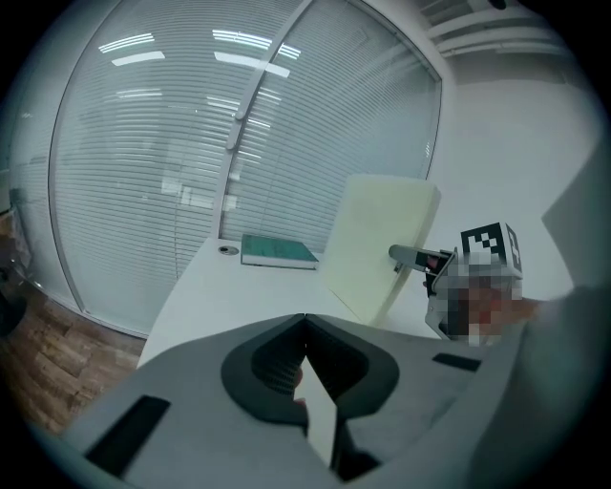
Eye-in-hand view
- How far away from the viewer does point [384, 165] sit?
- around 62.6 centimetres
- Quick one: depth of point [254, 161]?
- around 46.3 centimetres
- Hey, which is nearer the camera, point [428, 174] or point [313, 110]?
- point [313, 110]
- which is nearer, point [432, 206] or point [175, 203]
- point [432, 206]
